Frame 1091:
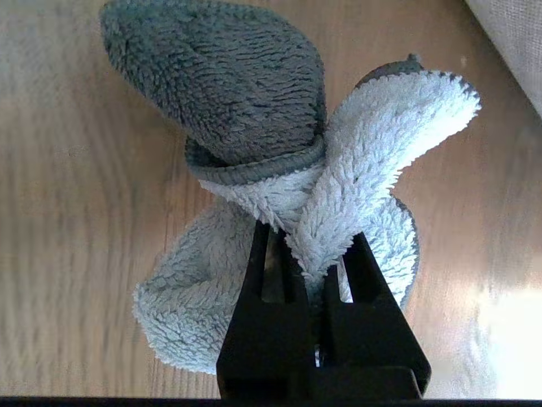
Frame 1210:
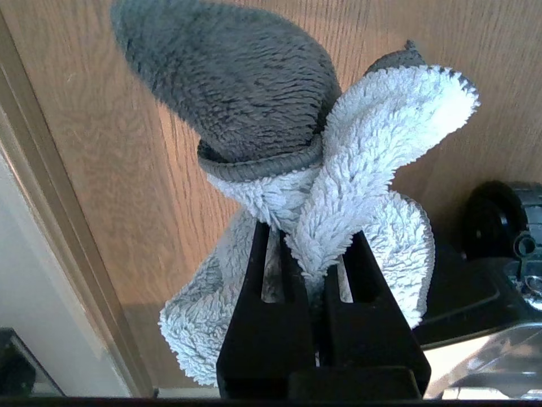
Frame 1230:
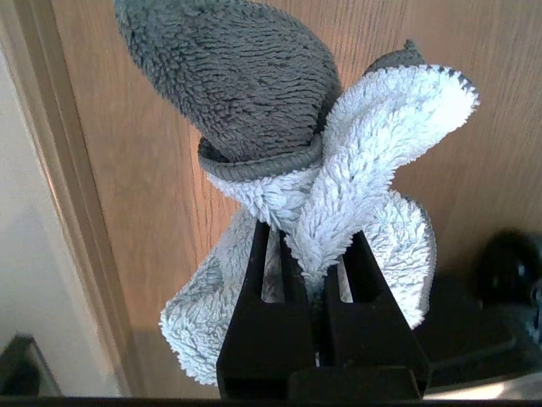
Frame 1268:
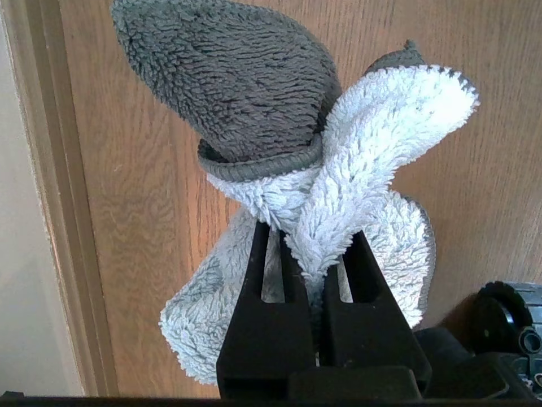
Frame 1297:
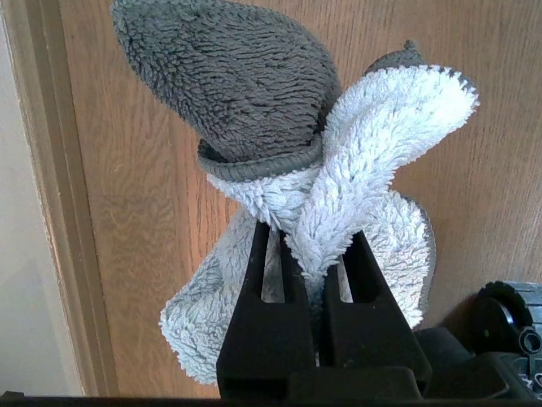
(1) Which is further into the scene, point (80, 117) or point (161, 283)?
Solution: point (161, 283)
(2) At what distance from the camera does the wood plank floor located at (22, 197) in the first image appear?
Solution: 6.6 inches
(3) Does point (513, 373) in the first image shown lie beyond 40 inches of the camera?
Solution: no
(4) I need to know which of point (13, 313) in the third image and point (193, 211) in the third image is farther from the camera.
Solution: point (193, 211) in the third image
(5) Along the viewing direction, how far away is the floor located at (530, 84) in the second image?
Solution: 16.9 inches
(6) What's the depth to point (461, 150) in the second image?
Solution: 19.0 inches
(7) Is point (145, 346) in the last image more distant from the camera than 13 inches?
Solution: yes
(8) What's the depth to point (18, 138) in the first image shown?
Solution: 6.5 inches
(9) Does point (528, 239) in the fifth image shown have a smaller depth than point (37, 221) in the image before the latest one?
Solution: no
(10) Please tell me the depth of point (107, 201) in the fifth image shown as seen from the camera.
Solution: 20.1 inches
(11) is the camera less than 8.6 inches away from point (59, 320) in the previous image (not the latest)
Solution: no
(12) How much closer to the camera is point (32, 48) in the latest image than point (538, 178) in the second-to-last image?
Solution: 3.2 inches
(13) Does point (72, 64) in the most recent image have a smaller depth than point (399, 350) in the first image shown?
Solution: no
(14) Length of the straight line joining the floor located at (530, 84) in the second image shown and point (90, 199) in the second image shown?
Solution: 23.4 inches
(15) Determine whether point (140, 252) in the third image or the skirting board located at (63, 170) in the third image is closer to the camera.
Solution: the skirting board located at (63, 170) in the third image
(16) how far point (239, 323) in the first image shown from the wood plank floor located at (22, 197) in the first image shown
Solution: 5.6 inches
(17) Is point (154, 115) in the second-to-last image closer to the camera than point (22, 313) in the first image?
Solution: no
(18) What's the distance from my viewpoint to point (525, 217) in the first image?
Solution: 17.3 inches
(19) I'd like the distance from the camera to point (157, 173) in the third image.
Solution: 19.9 inches
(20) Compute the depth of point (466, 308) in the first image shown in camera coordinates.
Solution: 15.8 inches
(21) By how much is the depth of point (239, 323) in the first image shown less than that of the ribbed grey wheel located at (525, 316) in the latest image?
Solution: 14.0 inches
